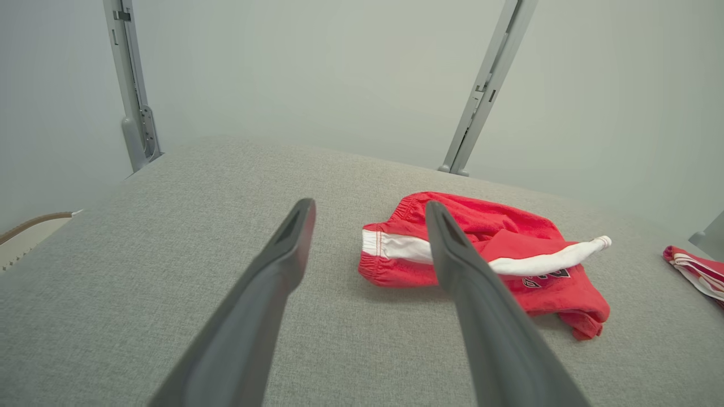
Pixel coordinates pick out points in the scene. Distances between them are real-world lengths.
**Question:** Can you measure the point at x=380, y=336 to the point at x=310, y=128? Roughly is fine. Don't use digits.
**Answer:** seventy-four centimetres

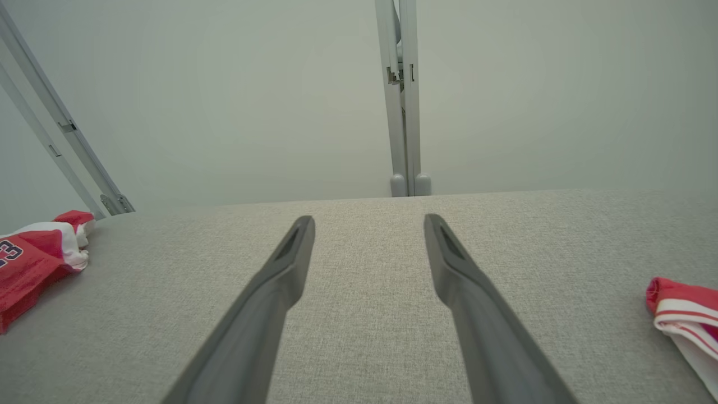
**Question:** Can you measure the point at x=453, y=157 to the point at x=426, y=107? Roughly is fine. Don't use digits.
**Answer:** fourteen centimetres

